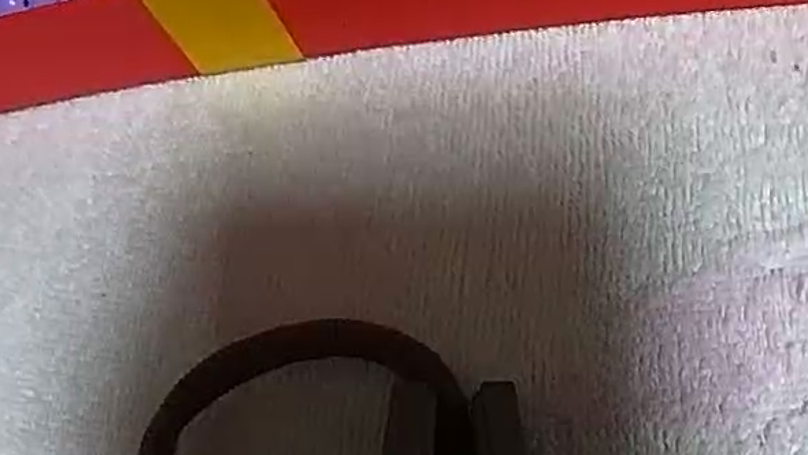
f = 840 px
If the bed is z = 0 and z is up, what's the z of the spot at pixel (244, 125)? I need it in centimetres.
0.0 cm

